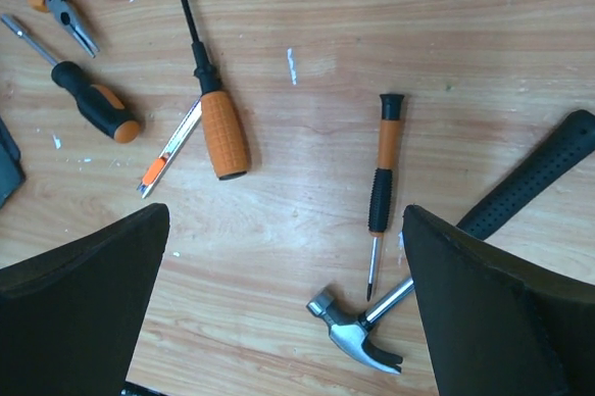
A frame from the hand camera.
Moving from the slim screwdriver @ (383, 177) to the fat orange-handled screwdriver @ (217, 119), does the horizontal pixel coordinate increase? No
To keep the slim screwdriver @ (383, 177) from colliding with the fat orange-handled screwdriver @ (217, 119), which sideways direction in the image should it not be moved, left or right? Left
